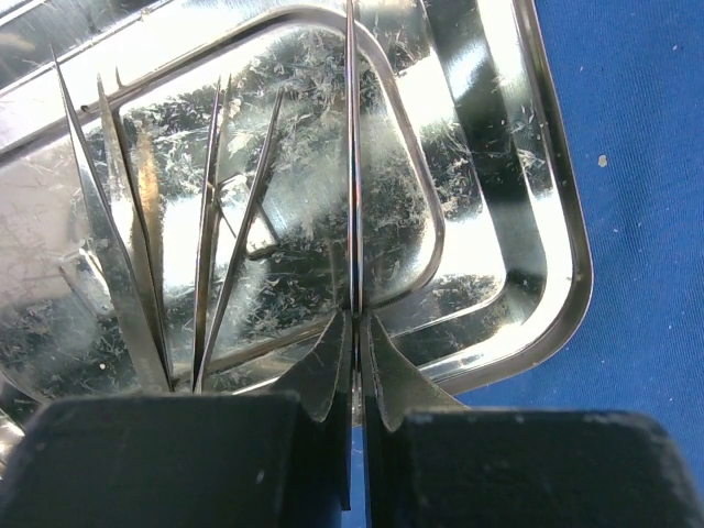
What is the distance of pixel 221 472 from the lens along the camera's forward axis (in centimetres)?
3.1

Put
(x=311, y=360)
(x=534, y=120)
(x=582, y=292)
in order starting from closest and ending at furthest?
(x=311, y=360)
(x=534, y=120)
(x=582, y=292)

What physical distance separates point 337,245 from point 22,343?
121 mm

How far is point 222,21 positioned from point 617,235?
0.13 m

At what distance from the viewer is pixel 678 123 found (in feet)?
0.41

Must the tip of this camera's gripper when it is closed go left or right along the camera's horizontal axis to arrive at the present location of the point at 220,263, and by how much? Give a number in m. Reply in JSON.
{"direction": "left", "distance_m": 0.044}

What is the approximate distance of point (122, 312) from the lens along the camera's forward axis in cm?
14.9

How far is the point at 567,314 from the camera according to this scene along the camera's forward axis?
146 mm

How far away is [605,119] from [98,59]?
5.64 inches

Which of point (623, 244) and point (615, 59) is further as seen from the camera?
point (623, 244)

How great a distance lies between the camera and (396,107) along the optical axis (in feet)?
0.40

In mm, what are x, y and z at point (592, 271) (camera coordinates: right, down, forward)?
(75, 0, 139)

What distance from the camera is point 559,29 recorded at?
0.379 ft

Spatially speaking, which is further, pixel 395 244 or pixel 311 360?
pixel 395 244

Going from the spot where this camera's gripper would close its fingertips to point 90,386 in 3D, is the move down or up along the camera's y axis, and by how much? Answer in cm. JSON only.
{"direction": "down", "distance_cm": 2.6}

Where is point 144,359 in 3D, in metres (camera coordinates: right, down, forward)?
(-0.078, 0.032, 0.156)

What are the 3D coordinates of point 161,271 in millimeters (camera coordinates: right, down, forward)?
(-66, 0, 142)

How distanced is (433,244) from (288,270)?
48 millimetres

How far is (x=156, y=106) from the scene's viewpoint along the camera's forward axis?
12.1 cm

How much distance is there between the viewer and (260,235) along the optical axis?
0.449 ft

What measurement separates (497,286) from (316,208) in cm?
6.5

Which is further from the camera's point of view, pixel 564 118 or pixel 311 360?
pixel 564 118

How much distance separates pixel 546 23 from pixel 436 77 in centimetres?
3.3

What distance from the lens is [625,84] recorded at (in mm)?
121

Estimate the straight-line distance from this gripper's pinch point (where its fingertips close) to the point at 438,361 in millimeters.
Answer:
33

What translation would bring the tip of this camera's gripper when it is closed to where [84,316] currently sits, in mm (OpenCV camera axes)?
(-95, -2, 0)

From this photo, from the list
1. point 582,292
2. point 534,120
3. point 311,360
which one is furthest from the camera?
point 582,292
